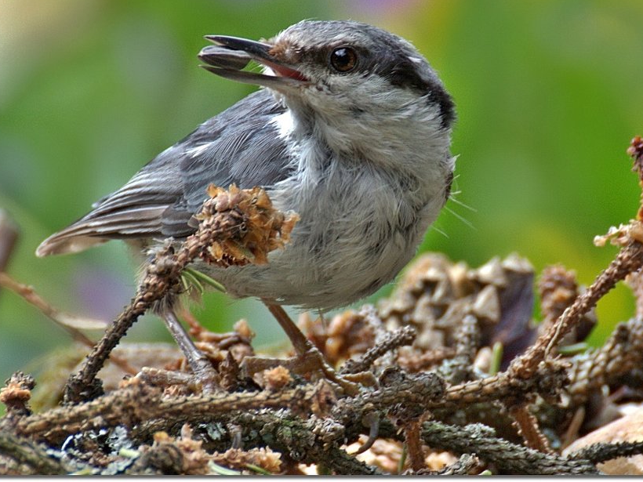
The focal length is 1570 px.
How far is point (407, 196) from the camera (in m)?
0.27
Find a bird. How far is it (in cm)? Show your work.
Position in the image: (307, 163)
Opposite edges: (36, 254), (448, 92)
Apparent size = sqrt((448 - 36)**2 + (254 - 92)**2) = 443 px
True size ~ 7.7 cm
Depth = focal length * true size / apparent size = 1570 * 7.7 / 443 = 27.3 cm
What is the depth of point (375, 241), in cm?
26.8
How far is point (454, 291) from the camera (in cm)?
30.2
